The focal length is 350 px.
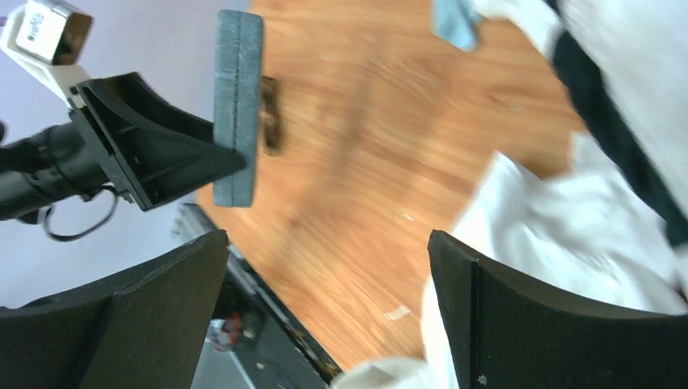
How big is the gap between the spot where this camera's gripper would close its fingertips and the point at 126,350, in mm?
83

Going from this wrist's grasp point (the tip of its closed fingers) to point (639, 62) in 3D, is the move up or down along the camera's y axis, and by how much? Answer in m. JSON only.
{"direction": "up", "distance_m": 0.078}

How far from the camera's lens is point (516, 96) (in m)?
0.315

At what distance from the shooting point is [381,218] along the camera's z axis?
16.12 inches

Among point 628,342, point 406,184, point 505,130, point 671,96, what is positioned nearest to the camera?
point 628,342

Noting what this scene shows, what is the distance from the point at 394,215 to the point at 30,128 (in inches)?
24.91

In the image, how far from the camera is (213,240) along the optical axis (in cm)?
13.4

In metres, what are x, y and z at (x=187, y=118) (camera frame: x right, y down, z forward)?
(-0.145, -0.070, 0.330)

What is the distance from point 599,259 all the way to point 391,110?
25.7 centimetres

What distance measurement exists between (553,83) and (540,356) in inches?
11.64

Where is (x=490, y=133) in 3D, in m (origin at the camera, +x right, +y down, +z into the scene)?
(0.141, -0.056, 0.328)

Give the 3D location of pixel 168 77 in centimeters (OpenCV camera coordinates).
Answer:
(-33.8, -22.6, 68.1)

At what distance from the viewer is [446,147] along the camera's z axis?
1.179ft

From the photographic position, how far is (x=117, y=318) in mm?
77

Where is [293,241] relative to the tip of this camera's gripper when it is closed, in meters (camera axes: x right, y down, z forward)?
(-0.064, 0.054, 0.370)

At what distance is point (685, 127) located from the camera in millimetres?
141

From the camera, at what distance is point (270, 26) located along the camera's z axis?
24.38 inches

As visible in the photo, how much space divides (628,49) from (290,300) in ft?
1.530

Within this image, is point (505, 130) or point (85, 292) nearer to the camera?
point (85, 292)

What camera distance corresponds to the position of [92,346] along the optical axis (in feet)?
0.226

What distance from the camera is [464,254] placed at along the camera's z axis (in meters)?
0.110

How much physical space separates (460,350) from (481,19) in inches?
13.25

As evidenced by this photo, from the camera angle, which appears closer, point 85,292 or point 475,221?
point 85,292

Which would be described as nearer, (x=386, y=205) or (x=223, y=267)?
(x=223, y=267)

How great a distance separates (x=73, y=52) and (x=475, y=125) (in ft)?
1.131

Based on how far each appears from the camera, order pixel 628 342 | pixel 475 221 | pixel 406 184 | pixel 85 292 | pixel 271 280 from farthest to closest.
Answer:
pixel 271 280 > pixel 406 184 > pixel 475 221 > pixel 85 292 > pixel 628 342

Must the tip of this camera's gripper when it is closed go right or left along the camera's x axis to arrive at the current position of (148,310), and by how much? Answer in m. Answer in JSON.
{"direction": "left", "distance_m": 0.043}
